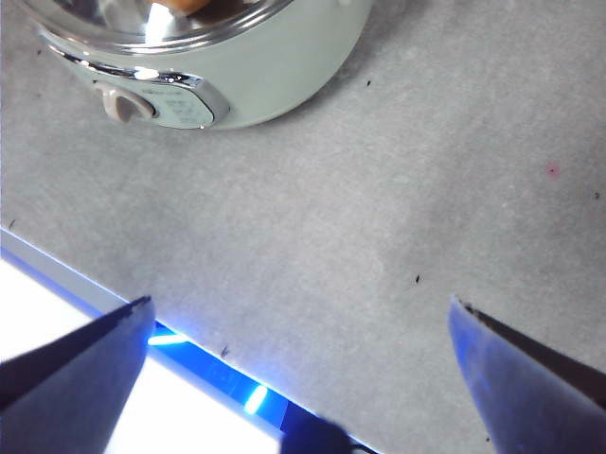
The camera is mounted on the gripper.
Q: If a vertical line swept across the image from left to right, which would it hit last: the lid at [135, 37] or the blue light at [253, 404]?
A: the blue light
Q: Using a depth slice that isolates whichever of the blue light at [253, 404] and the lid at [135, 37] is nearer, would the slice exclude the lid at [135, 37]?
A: yes
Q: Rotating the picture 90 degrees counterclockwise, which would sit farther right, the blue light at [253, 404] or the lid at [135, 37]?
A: the blue light
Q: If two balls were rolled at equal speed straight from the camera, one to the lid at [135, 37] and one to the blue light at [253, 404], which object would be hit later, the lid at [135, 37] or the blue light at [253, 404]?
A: the lid
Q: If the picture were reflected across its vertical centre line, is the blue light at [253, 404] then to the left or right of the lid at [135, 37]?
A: left
